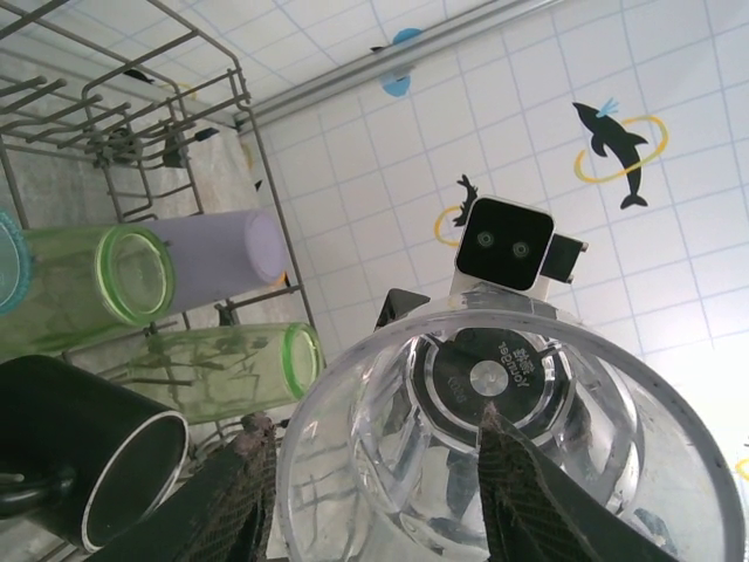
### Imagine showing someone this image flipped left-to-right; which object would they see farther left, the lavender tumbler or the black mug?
the lavender tumbler

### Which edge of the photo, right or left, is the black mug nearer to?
left

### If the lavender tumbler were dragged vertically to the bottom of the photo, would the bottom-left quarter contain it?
yes

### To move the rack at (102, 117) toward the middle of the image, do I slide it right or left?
right

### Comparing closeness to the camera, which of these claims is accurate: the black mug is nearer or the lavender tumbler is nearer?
the black mug is nearer

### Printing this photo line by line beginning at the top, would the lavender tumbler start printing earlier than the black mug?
yes

